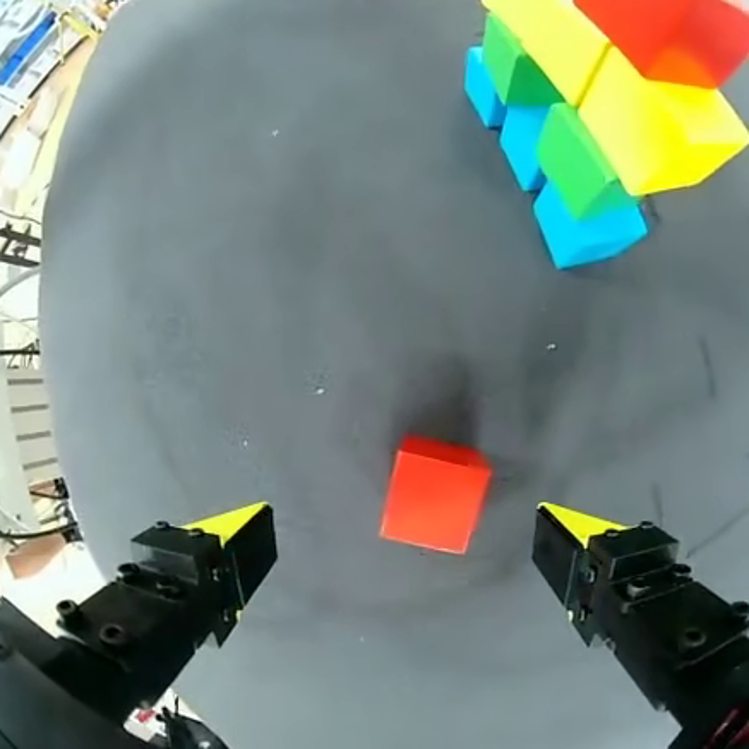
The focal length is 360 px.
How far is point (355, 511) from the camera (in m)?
0.140
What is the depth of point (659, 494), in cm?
13.3
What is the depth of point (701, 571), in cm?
13.2
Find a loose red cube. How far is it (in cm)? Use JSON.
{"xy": [436, 494], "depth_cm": 10.7}
